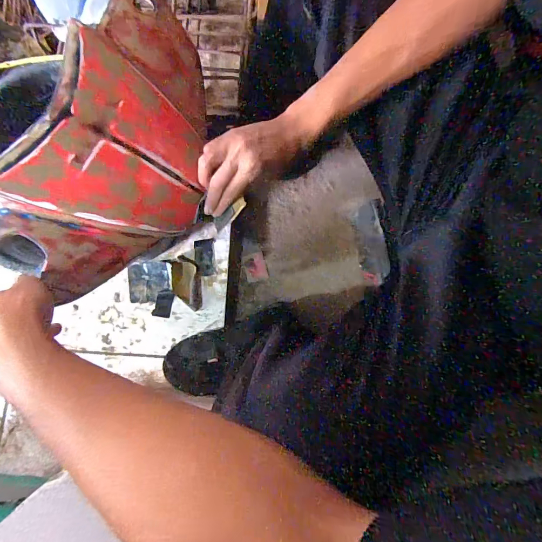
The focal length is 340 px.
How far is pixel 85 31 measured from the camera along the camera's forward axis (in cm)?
31.6

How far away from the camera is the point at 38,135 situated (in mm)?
298

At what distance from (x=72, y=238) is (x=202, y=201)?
0.479ft

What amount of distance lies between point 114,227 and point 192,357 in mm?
371

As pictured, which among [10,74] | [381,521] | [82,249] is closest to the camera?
[381,521]

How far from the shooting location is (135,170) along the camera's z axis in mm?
346

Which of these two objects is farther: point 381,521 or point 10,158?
point 10,158

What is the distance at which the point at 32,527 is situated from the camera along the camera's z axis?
0.841 feet

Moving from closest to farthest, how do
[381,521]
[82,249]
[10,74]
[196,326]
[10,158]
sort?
[381,521] → [10,158] → [82,249] → [10,74] → [196,326]

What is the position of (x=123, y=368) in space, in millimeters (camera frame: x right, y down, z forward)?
(-291, 186, 669)

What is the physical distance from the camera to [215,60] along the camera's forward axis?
0.758 metres

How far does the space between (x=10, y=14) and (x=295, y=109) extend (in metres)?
0.789

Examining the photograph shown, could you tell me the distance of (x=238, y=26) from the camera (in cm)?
70.3

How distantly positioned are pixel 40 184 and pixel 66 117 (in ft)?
0.225

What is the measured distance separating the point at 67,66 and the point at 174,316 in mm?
479

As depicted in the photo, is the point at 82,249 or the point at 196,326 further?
the point at 196,326

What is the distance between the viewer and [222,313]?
69.9cm

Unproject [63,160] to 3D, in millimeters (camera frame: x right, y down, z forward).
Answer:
(-202, -108, 307)

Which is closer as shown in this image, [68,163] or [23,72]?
[68,163]

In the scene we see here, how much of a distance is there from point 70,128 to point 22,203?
8.6 centimetres

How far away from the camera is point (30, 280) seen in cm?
32.7

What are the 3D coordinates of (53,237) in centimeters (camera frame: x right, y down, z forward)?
(-22.2, -3.6, 32.9)

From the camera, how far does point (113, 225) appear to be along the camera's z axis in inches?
13.98
